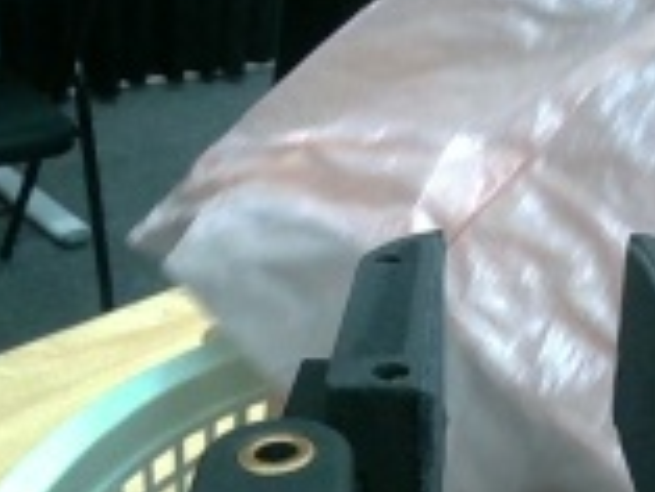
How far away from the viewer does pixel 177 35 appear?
2.744m

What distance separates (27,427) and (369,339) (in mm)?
577

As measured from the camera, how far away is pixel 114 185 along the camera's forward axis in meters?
2.190

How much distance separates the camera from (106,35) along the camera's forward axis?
102.09 inches

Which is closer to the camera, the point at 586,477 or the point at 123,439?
the point at 586,477

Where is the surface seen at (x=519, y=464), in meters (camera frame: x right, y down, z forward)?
(0.030, 0.034, 0.136)

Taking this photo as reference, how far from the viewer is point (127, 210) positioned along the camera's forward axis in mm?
2091

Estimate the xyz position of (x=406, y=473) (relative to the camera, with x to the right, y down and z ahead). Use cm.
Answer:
(0.7, 1.9, 7.7)

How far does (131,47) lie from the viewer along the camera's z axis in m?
2.666

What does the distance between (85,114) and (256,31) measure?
148.7cm

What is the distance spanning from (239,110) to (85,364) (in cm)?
206.0

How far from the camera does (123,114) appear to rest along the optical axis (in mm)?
2552

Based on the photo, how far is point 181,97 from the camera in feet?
8.877

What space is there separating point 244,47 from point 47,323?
1.453m

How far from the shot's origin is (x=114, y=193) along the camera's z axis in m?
2.149
